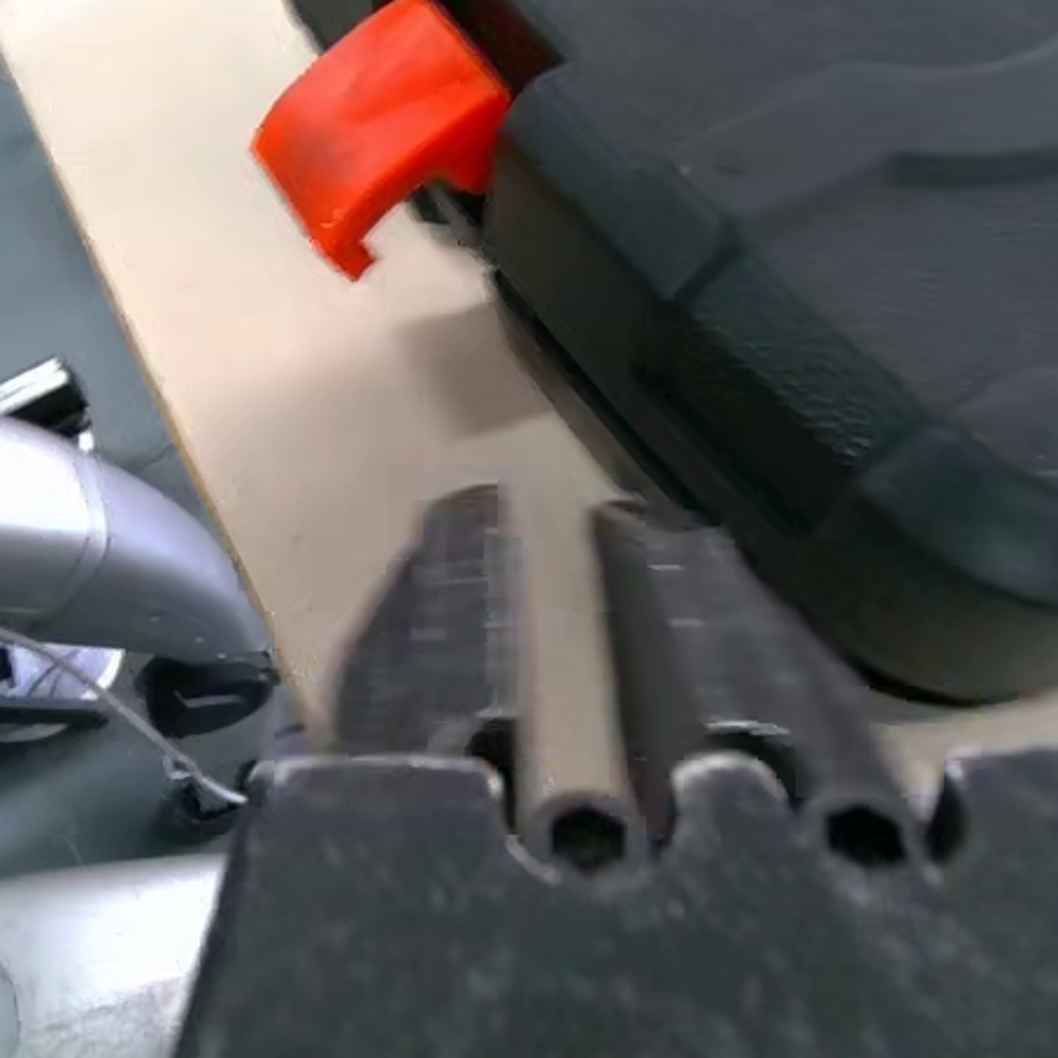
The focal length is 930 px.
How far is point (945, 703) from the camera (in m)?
0.15
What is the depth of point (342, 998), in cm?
4.7
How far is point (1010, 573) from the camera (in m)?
0.11
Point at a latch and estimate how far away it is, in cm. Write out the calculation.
Position in the image: (382, 117)
Edge pixels: (289, 206), (484, 59)
Apparent span = √((484 - 289)² + (206 - 59)²) = 244 px
Actual span ≈ 3.7 cm
Distance from the camera = focal length × actual span / apparent span = 930 × 3.7 / 244 = 14.1 cm
